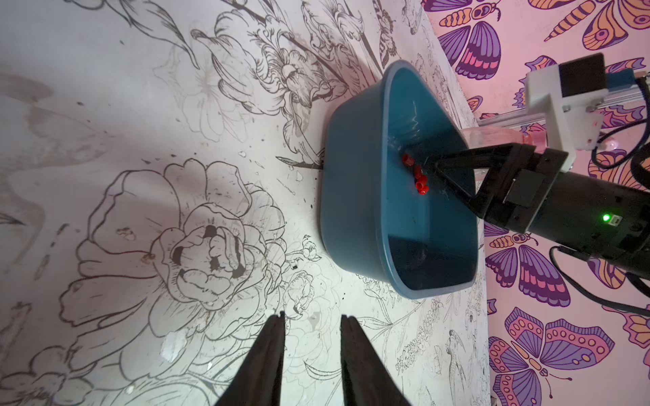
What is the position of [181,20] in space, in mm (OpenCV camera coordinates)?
(-74, -94, 128)

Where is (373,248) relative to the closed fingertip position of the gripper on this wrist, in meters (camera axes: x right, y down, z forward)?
(0.037, -0.022, 0.043)

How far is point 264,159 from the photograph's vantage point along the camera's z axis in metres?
0.157

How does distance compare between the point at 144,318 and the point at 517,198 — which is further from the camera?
the point at 517,198

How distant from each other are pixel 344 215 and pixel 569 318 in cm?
72.9

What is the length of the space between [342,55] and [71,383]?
27.7 cm

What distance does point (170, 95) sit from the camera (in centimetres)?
12.0

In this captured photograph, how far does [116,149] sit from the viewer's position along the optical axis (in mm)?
104

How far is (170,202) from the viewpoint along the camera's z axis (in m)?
0.117

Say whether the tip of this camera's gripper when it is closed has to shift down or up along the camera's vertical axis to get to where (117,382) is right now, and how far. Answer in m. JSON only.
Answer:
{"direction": "down", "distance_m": 0.024}

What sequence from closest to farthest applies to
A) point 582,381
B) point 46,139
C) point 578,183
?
1. point 46,139
2. point 578,183
3. point 582,381

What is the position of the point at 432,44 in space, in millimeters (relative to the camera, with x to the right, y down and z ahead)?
(229, -277, 436)

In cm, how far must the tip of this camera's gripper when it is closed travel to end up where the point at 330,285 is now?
10.0

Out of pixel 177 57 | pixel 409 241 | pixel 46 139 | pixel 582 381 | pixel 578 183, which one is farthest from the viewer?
pixel 582 381

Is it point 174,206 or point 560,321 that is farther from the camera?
point 560,321

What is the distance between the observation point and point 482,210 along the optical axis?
0.653 feet

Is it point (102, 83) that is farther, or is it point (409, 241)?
point (409, 241)

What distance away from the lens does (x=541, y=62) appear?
517mm

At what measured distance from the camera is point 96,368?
94 millimetres

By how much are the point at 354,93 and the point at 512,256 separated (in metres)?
0.681

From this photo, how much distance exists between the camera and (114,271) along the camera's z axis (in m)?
0.100

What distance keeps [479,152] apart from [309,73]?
0.173 meters

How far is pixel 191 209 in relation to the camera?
0.123 meters

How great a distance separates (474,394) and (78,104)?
694 mm

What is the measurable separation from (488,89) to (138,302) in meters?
0.804

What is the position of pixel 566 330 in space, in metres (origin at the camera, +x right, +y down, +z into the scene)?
(0.588, 0.285, 0.528)

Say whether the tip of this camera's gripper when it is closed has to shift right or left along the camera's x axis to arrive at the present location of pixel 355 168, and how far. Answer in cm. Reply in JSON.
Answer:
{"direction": "right", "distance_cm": 2.8}
